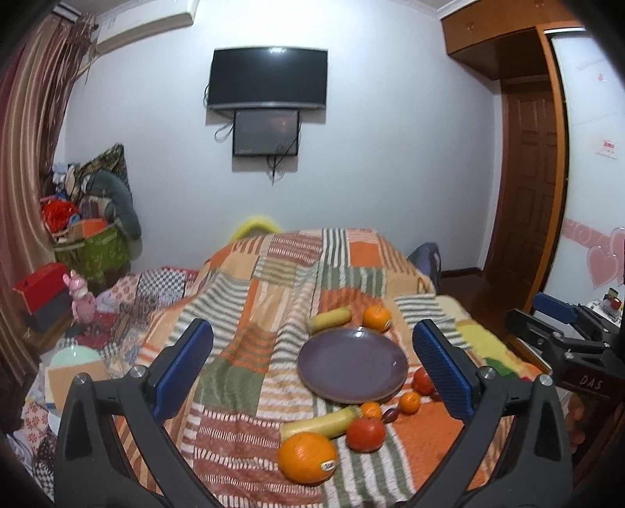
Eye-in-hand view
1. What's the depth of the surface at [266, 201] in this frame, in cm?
147.4 centimetres
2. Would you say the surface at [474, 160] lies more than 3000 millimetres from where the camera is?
No
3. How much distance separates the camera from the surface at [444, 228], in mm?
1806 millimetres
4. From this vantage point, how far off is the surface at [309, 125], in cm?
134.8 centimetres
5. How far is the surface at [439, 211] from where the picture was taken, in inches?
68.3 inches
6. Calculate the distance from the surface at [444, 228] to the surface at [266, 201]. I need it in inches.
57.1 inches
